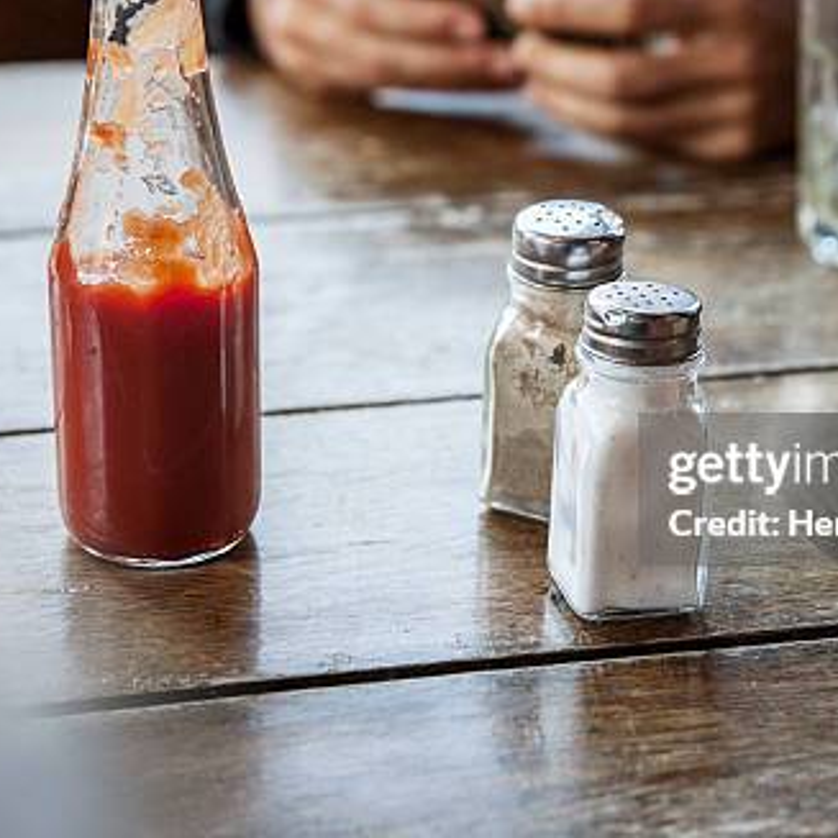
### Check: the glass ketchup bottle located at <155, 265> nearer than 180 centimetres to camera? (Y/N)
Y

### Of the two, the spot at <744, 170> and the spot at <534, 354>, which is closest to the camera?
spot at <534, 354>

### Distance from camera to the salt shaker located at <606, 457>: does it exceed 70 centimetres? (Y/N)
Y

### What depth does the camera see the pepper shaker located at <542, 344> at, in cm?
102.3

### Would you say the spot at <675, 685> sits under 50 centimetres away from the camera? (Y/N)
N

